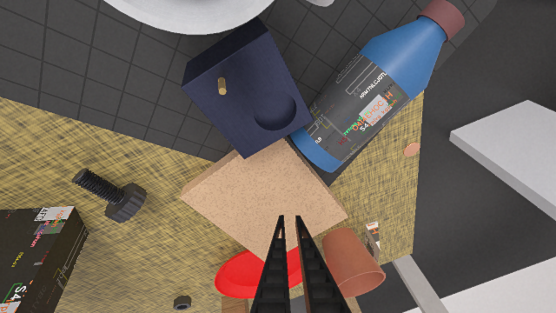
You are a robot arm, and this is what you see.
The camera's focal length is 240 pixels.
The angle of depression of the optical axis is 49 degrees.
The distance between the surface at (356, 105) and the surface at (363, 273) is 24.8 cm.
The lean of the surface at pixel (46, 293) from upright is 0 degrees.
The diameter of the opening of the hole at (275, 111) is 3.2 cm.
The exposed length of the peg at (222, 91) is 1.7 cm.
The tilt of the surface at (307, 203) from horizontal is 10 degrees.
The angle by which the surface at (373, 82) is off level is 46 degrees.
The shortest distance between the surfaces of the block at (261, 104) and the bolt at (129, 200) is 11.4 cm.
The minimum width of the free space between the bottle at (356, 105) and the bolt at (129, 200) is 15.6 cm.
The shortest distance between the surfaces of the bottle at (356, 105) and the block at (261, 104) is 0.7 cm.
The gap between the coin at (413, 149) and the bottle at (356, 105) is 10.4 cm.
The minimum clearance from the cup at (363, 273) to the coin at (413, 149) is 15.1 cm.
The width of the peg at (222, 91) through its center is 0.4 cm.
